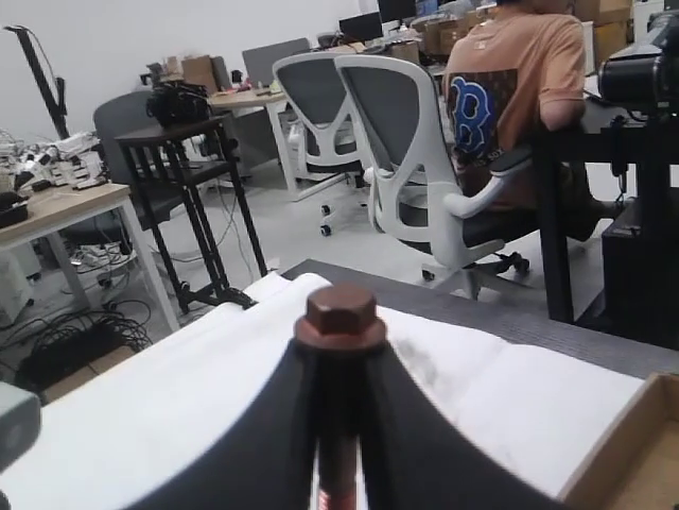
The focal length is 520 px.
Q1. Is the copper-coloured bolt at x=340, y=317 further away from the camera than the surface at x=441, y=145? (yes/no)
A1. no

